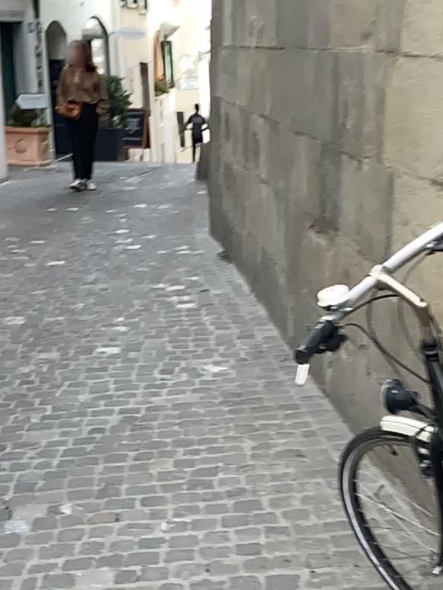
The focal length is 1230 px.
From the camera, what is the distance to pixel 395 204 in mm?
3851

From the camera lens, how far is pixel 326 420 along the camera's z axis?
452cm

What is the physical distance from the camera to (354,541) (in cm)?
347

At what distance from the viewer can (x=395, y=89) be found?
3.87 m

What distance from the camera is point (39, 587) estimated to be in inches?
133
